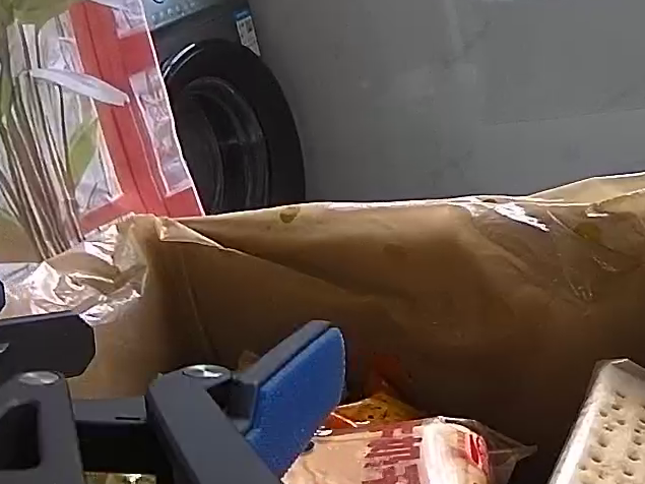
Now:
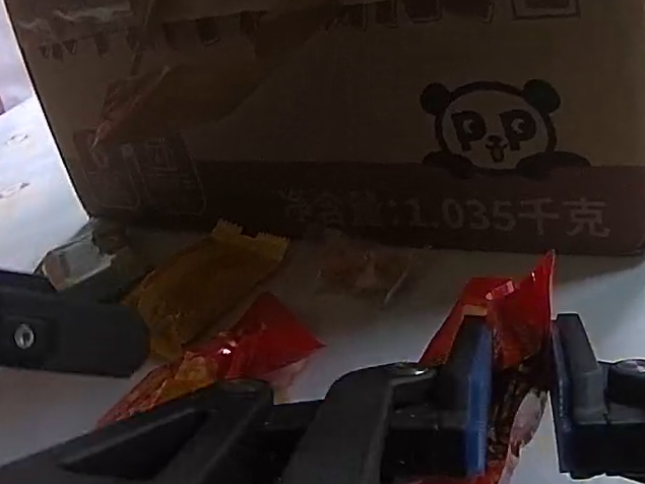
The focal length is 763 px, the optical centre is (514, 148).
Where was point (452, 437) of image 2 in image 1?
moved
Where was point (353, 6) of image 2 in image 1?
out of view
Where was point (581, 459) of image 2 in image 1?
on the gripper
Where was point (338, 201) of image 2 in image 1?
out of view
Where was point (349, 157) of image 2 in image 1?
out of view
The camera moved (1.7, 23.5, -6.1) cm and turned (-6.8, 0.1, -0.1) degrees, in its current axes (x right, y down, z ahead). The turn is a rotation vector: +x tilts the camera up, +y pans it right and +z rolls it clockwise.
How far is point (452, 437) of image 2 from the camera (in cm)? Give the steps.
Same point in image 1: it moved, so can't triangulate
Depth ≈ 8.9 cm
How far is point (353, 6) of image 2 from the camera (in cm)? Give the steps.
Same point in image 1: out of view, so can't triangulate
Depth ≈ 23.6 cm
